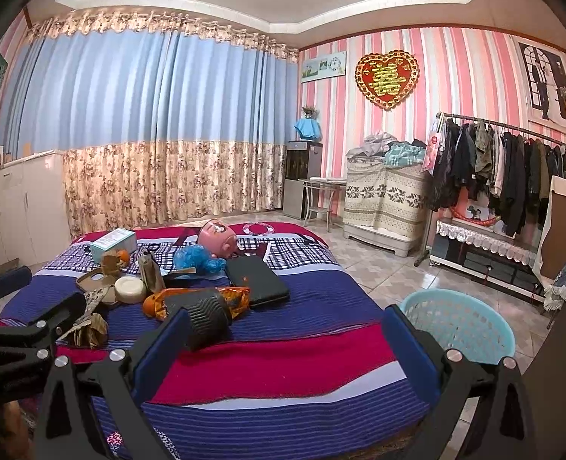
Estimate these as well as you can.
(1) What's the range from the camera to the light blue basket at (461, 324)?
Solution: 1.2 ft
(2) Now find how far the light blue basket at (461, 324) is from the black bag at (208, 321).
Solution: 1.7 ft
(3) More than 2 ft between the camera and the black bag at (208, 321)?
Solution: nope
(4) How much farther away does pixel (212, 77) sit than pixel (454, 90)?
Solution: 2.3 ft
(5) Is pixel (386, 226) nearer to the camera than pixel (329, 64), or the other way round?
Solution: pixel (386, 226)
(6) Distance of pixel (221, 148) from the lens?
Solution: 8.6 ft
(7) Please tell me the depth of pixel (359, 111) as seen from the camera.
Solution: 8.1 ft
